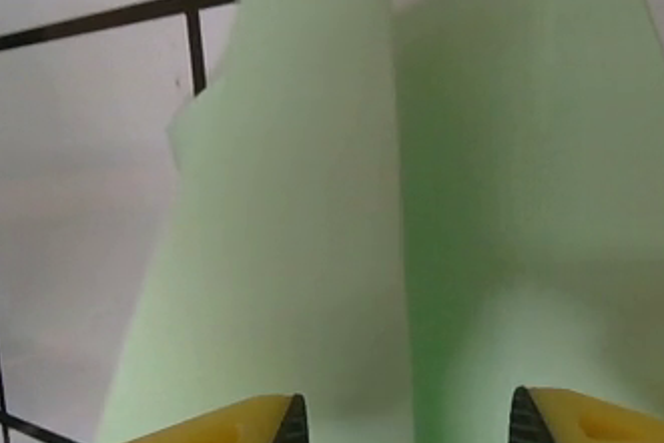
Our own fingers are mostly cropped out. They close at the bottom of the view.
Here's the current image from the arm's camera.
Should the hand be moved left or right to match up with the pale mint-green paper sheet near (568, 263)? right
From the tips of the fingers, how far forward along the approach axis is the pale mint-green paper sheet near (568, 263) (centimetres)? 1.8 cm
